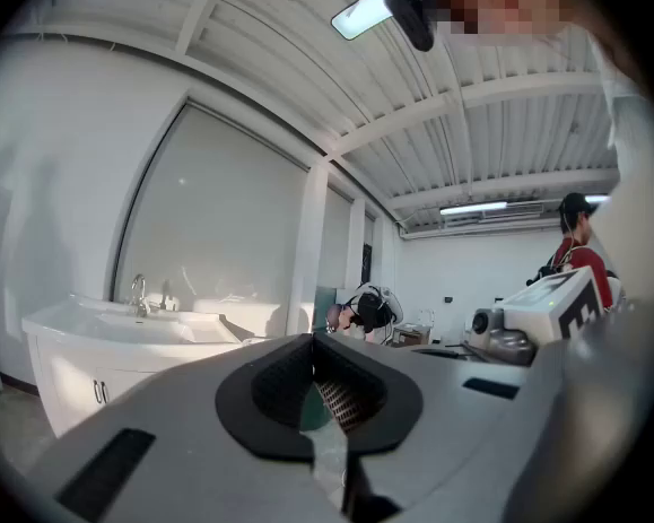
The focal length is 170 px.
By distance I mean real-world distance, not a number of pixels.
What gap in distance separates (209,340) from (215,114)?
1745mm

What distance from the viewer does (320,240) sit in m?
1.82

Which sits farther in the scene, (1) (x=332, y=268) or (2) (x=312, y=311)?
(1) (x=332, y=268)

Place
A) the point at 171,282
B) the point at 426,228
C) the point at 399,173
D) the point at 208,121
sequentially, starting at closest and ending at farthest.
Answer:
1. the point at 171,282
2. the point at 208,121
3. the point at 399,173
4. the point at 426,228

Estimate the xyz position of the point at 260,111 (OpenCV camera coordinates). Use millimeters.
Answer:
(-594, -1401, 1185)

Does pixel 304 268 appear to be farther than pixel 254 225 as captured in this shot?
Yes

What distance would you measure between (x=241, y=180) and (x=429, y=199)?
2.84 m

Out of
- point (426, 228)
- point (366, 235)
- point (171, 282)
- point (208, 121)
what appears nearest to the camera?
point (171, 282)

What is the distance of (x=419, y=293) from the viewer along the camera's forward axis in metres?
3.58

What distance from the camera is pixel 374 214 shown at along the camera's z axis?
3047mm

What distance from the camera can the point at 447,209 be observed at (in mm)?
2505

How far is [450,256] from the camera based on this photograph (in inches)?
134.98

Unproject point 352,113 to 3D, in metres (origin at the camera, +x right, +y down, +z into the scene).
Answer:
(0.290, -1.490, 1.385)

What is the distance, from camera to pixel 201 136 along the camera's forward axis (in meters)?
0.95

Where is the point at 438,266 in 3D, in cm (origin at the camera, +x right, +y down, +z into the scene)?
(252.8, 11.4, 352.1)

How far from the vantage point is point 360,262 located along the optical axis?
2.39 metres

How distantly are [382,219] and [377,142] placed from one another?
5.109 feet

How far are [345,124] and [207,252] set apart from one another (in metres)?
1.85

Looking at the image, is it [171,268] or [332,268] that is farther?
[332,268]

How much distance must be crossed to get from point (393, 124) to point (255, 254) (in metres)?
1.72

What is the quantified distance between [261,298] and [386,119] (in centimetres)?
203.7

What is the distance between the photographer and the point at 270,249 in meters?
1.50

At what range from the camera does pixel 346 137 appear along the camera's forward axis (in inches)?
64.96
